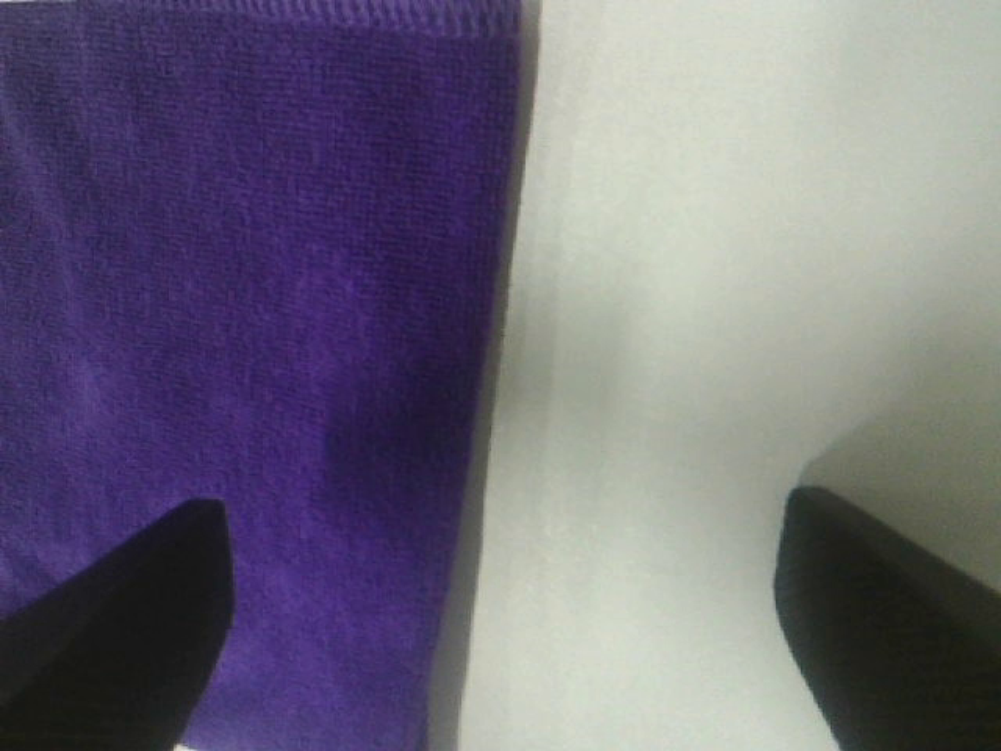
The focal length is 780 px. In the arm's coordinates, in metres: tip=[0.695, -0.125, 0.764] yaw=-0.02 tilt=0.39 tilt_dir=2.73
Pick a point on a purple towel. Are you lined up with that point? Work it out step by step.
Purple towel: at (252, 188)
Where the gripper would land: (540, 501)
Offset right in the picture ≈ -0.052 m
Offset up in the picture ≈ 0.053 m
Picture right, in the arm's axes = (cos(yaw), sin(yaw)) = (cos(-0.02), sin(-0.02)) = (1.000, -0.020)
Picture up, in the arm's axes = (-sin(yaw), cos(yaw)) = (0.020, 1.000)
Move = offset right · picture right + offset up · picture up = -0.052 · (1.000, -0.020) + 0.053 · (0.020, 1.000) = (-0.051, 0.054) m
New position = tip + move = (0.695, -0.125) + (-0.051, 0.054) = (0.644, -0.071) m
Length of the move = √((-0.051)² + 0.054²) = 0.074 m
Lined up (within 0.02 m)? 0.074 ≥ 0.02, so no
